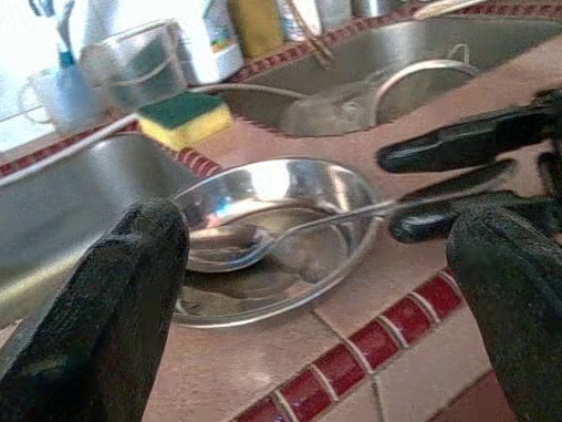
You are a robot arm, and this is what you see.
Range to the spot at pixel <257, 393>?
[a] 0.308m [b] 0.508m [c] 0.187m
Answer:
c
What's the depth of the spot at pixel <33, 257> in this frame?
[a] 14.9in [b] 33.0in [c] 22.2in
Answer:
c
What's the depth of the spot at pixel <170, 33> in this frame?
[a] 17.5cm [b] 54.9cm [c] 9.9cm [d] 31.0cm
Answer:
b
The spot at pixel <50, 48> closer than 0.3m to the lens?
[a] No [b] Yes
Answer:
a
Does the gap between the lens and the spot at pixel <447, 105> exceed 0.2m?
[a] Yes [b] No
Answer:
a
